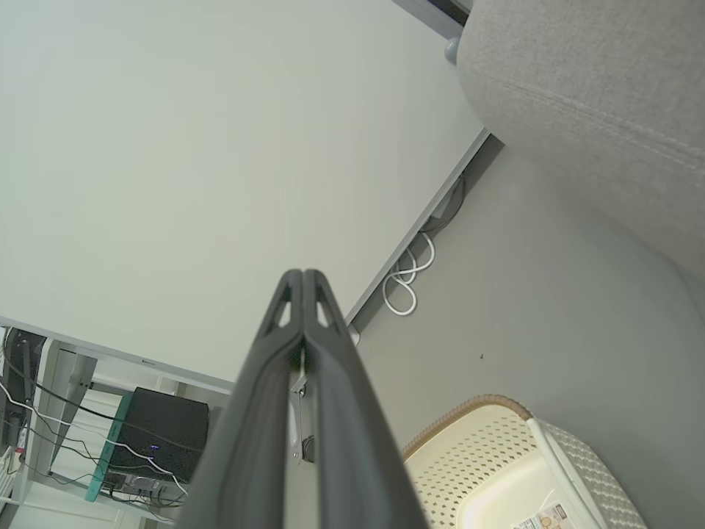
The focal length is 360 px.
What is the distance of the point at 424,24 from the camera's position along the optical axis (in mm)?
607

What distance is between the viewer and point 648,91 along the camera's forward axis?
0.618ft

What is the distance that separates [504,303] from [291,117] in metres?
0.50

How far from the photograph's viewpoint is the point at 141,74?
1.782ft

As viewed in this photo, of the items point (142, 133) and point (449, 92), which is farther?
point (449, 92)

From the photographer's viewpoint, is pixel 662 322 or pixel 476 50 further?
pixel 662 322

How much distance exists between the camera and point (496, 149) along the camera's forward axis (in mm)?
790

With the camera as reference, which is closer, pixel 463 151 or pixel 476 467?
pixel 476 467

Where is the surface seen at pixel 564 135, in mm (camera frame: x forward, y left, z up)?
(260, -145, 89)

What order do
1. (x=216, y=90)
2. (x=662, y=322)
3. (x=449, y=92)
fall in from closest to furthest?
(x=662, y=322), (x=216, y=90), (x=449, y=92)

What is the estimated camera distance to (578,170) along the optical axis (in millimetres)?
268

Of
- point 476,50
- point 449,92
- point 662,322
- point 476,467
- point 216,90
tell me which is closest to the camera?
point 476,50

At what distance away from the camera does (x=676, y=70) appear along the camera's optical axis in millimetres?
175

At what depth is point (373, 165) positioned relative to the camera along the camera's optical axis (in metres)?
0.72

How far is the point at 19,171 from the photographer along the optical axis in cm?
56.9

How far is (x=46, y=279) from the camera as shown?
69.2cm

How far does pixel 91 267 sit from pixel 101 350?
24.7 cm

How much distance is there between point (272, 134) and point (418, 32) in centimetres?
30.2

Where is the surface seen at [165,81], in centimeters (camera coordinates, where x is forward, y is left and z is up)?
(55.8, 31.2, 30.9)

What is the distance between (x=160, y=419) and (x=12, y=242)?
1.48 m

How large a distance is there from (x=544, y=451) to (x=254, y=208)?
600 mm

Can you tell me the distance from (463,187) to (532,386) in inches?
17.88

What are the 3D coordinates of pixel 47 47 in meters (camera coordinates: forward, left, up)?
(0.488, 0.479, 0.345)
